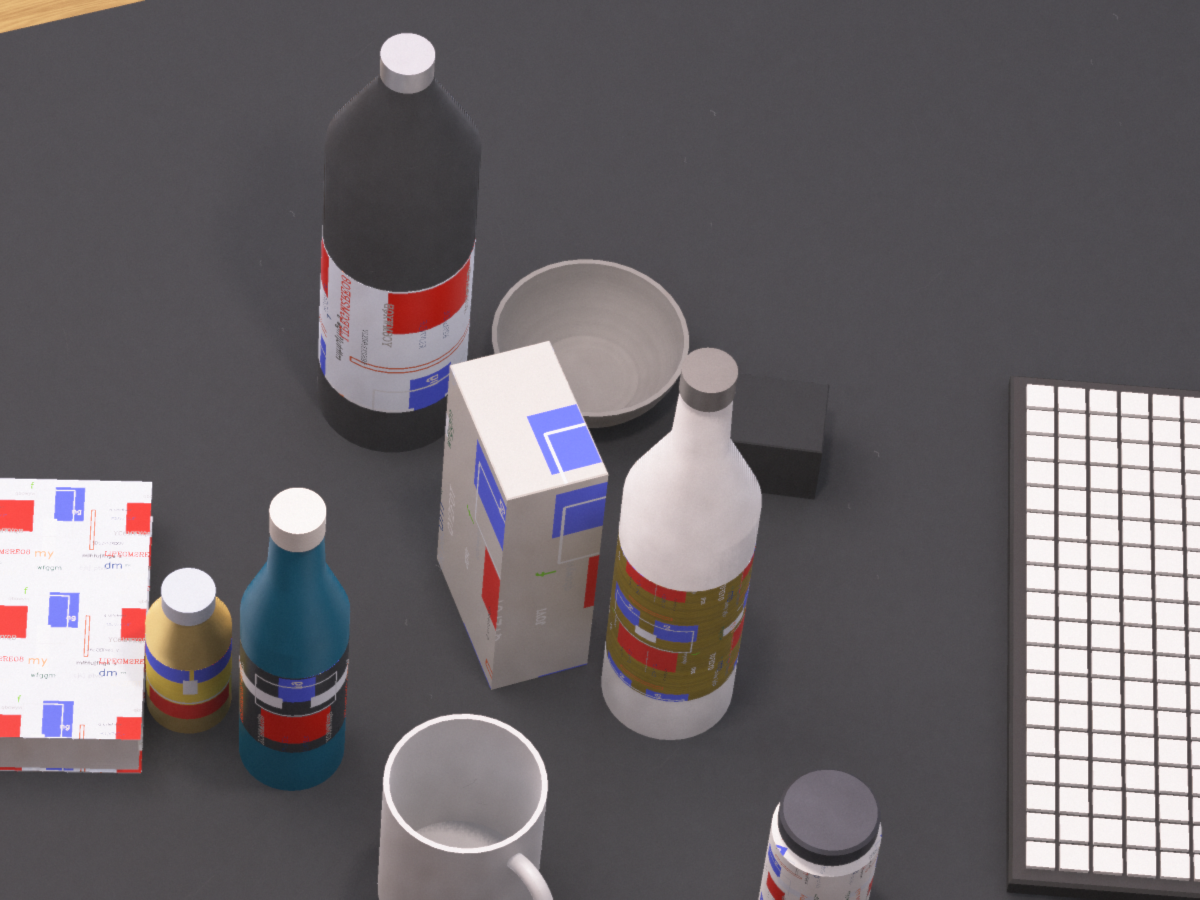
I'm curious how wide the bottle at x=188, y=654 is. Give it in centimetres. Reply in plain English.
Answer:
I'd put it at 5 cm.
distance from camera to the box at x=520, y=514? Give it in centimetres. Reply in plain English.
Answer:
272 cm from the camera.
